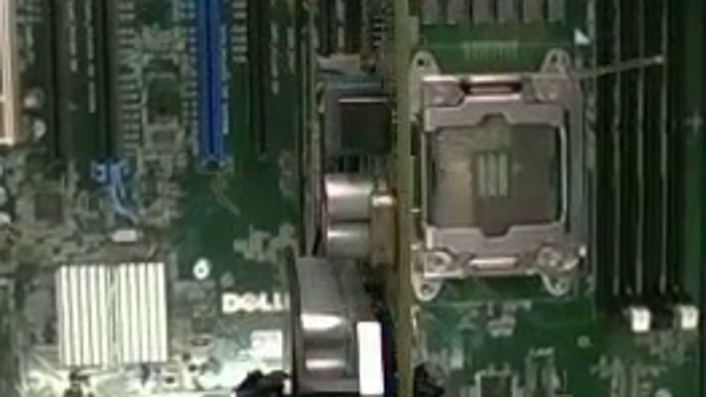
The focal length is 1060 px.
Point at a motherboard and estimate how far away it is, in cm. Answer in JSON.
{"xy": [162, 89], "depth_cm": 43.0}
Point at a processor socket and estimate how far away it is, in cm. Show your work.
Location: (500, 132)
Edges: (497, 76), (497, 274)
Span in the image = 274 - 76 = 198 px
Actual span ≈ 8.2 cm
Distance from the camera = focal length × actual span / span in the image = 1060 × 8.2 / 198 = 43.9 cm
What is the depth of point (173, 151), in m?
0.432
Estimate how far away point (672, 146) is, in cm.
44.1
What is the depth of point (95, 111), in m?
0.428
